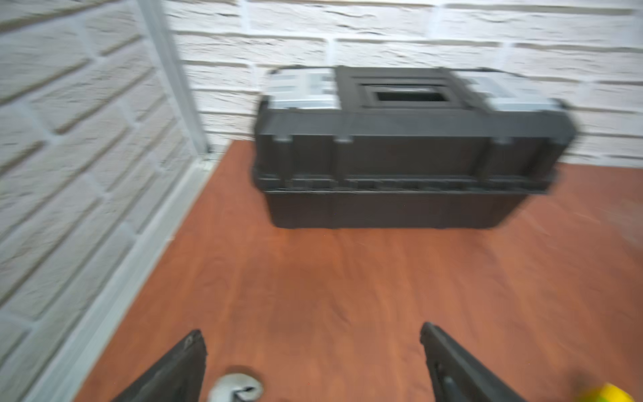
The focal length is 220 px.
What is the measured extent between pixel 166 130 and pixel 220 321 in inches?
14.64

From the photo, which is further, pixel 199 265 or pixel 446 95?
pixel 199 265

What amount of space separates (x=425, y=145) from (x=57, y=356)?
53.5 centimetres

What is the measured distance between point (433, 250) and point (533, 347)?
0.153m

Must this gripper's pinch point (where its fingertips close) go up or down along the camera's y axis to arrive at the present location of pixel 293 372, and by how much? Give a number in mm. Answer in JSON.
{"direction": "down", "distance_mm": 128}

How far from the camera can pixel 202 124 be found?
54.4 centimetres

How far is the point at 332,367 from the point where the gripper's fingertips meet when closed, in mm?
210

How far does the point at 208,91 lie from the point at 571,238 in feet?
2.431

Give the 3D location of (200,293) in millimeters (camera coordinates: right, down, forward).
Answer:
(-168, 117, 326)

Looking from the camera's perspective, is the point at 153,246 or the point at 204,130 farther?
the point at 204,130

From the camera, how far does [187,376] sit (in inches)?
3.05

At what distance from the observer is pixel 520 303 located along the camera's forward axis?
31.0 cm

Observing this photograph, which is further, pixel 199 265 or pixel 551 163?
pixel 199 265

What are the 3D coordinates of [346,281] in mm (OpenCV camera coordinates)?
(43, 103, 333)

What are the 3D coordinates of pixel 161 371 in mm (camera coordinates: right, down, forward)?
(-46, 45, 66)

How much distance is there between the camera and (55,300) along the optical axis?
11.40 inches

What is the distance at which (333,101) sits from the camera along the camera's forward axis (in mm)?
293

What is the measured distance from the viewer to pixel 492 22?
385 mm

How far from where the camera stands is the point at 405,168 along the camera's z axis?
0.296 m

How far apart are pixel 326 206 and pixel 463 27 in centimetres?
38.1

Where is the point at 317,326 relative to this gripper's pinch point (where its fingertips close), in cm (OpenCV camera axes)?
(0.1, 9.5, 19.8)

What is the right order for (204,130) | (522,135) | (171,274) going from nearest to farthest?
1. (522,135)
2. (171,274)
3. (204,130)

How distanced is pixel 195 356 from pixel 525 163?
384 millimetres

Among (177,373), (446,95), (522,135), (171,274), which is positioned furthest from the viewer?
(171,274)

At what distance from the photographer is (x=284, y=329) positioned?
0.291 metres

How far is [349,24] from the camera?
396mm

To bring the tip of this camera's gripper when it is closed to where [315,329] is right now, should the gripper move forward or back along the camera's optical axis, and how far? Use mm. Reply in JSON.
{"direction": "forward", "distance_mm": 195}
